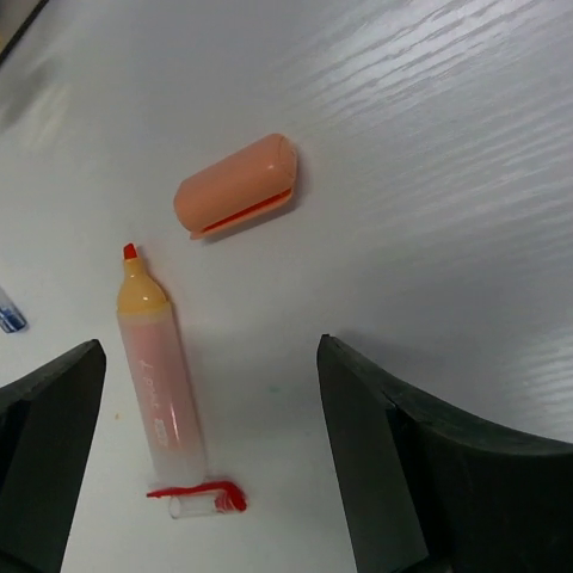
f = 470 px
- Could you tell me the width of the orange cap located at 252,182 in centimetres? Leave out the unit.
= 2.1
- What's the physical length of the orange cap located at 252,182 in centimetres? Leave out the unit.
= 4.2
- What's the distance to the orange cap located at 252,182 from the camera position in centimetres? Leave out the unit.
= 14.5
